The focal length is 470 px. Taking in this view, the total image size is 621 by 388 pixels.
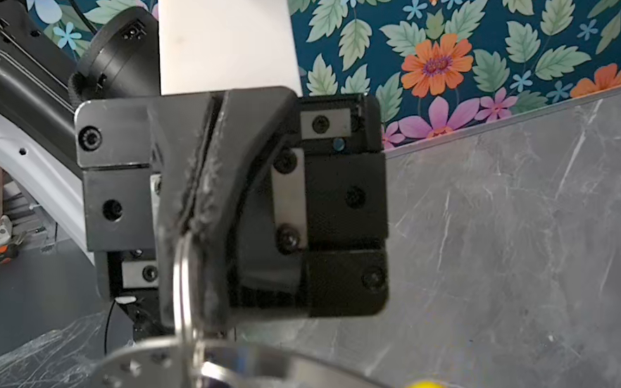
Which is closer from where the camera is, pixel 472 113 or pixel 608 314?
pixel 608 314

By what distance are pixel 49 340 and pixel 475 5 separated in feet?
2.33

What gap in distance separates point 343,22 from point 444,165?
0.23 metres

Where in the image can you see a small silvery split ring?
[186, 288]

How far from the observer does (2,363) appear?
55.7 cm

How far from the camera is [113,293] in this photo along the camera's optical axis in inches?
6.15

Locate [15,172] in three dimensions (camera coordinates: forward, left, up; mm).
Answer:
(349, 236, 16)

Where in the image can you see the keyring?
(321,374)

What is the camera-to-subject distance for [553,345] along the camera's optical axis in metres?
0.49

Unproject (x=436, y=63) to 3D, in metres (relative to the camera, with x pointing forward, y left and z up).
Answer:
(0.738, -0.181, 0.184)

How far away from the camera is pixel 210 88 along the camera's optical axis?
0.16 m

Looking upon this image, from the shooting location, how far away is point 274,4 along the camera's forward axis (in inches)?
6.23

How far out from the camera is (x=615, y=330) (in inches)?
19.23

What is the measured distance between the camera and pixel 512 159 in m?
0.67

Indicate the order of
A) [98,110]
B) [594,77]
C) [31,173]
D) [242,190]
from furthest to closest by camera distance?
[594,77] → [31,173] → [98,110] → [242,190]

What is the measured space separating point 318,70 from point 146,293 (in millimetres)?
592

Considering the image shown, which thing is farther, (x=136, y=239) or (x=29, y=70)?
(x=29, y=70)

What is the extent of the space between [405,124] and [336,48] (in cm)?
17.4

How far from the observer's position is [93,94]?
0.23 m
